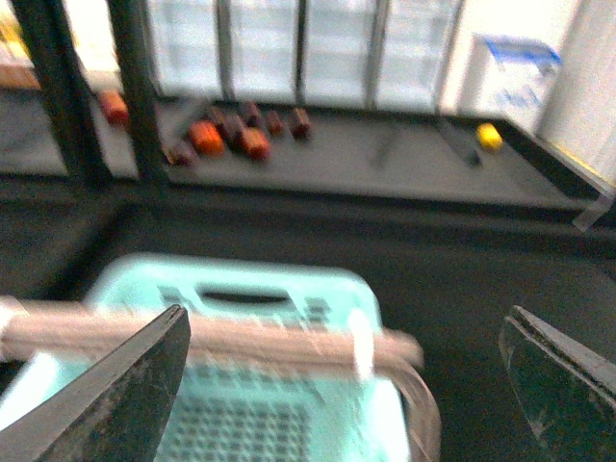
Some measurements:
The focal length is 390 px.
[request] depth of the surface at <582, 423>
[inches]
[reply] 2.9 inches.
[request] How far does the surface at <295, 345> lie from the point of view of this shot? [inches]
[reply] 8.5 inches.
[request] At what distance from the camera does the surface at <548, 382> appear? [inches]
[reply] 3.3 inches.
[request] As seen in the photo, which lies farther from the camera: the surface at <72, 415> or the surface at <289, 280>?
[reply] The surface at <289, 280>.
[request] which of the surface at <80, 418> and the surface at <523, 388> does the camera see from farther away
[reply] The surface at <523, 388>.
[request] If you measured straight from the surface at <289, 280> to the surface at <80, 418> with a ruler, what would you get? [inches]
[reply] 15.2 inches.
